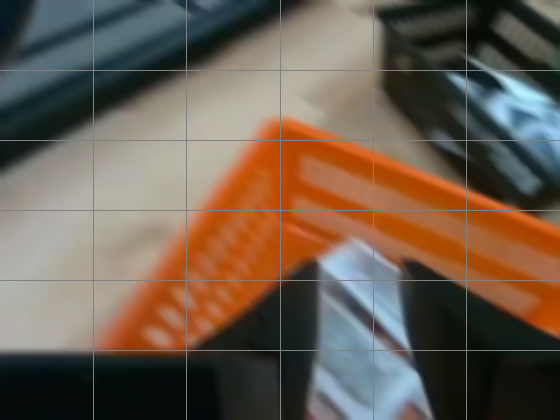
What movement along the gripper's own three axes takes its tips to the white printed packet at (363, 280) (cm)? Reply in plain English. I'd say 0.5 centimeters right, 2.6 centimeters down and 4.5 centimeters forward.
